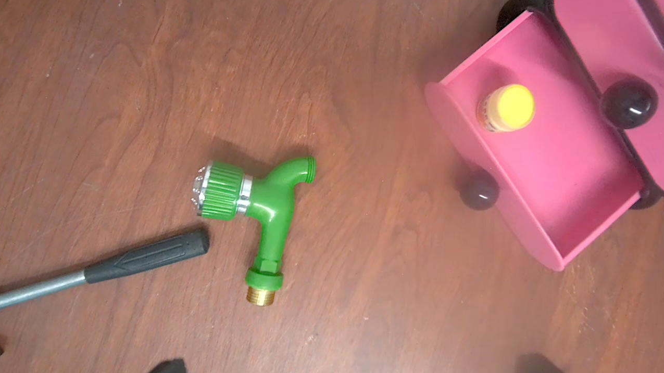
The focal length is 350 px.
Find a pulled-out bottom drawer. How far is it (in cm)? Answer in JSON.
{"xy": [566, 183], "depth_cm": 31.7}
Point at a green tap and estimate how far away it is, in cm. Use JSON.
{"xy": [267, 201], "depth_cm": 25.1}
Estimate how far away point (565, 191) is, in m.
0.32
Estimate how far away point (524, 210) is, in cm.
27.6
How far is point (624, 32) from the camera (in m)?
0.22
